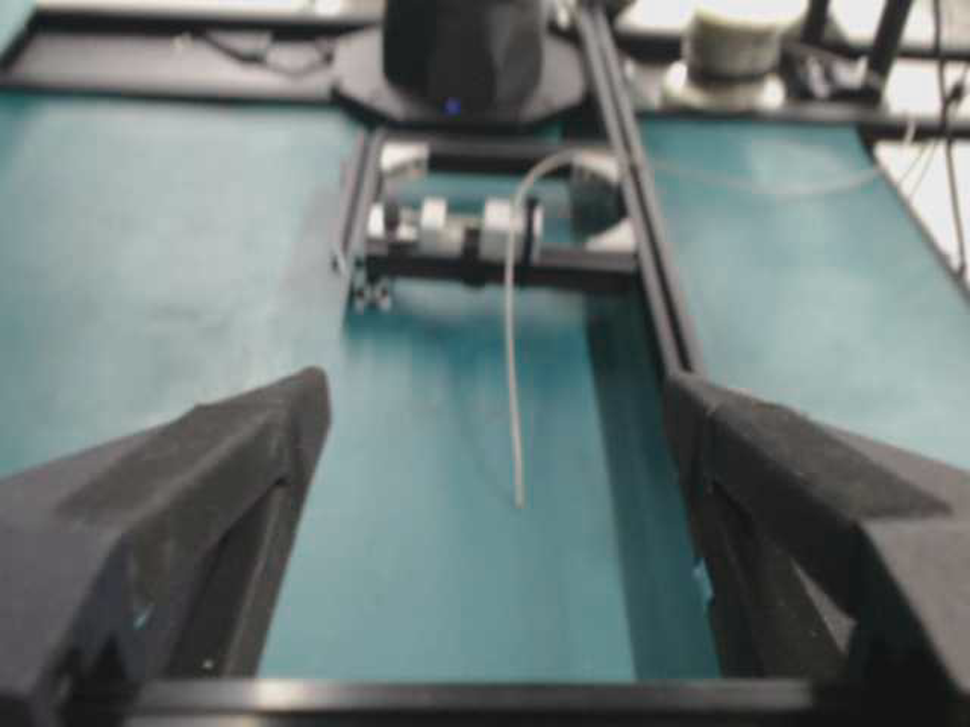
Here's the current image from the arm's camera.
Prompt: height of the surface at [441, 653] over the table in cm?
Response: 0.0

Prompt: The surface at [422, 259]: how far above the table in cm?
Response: 4.5

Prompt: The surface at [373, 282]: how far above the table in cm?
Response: 2.2

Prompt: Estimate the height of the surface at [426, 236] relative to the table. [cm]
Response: 5.6

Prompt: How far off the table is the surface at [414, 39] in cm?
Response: 7.5

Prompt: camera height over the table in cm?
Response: 32.4

